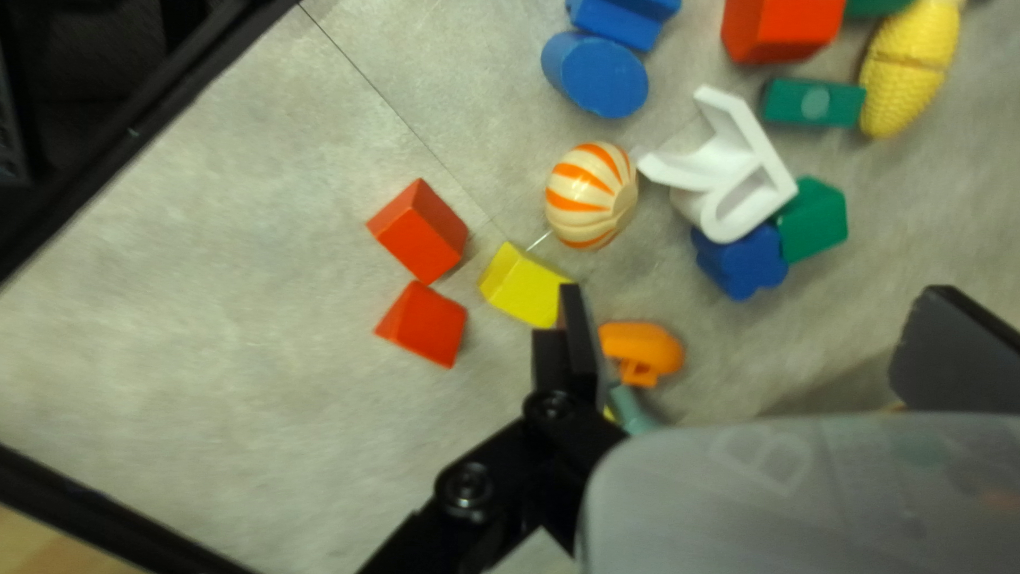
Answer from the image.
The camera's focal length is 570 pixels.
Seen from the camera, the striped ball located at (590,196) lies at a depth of 275 mm.
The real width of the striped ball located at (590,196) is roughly 47 mm.
